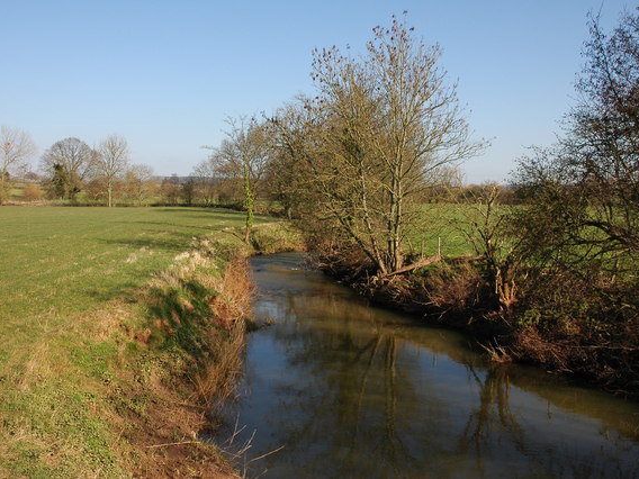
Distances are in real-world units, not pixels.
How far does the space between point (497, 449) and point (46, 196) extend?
8254cm

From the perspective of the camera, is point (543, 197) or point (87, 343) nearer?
point (87, 343)

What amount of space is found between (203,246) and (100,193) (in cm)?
5785

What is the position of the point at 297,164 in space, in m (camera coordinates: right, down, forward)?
(-1.04, -3.51, 22.32)

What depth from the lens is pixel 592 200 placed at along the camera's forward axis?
11090mm

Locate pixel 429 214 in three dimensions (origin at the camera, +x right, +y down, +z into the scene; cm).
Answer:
(451, -104, 1977)

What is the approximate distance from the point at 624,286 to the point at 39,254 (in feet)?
66.6

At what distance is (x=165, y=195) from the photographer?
76.8 meters

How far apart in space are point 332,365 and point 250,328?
12.8ft

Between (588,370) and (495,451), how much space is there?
4774 mm

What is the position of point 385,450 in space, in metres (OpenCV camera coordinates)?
(1.15, 3.71, 8.43)

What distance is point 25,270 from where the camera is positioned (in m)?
15.3

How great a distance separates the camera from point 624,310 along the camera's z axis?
11419mm

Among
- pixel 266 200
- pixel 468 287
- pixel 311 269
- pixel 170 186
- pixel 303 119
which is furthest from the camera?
pixel 170 186

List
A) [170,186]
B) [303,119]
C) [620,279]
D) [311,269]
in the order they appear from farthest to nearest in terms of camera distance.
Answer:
1. [170,186]
2. [311,269]
3. [303,119]
4. [620,279]

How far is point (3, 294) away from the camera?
11.8 metres

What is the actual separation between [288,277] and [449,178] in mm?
9863

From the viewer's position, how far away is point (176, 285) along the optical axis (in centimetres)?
1454

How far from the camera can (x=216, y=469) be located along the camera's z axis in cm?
702

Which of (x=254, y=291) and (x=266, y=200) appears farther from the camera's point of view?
(x=266, y=200)

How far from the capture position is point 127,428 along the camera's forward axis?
718 centimetres

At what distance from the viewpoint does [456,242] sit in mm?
25854

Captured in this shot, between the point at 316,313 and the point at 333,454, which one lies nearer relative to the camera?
the point at 333,454
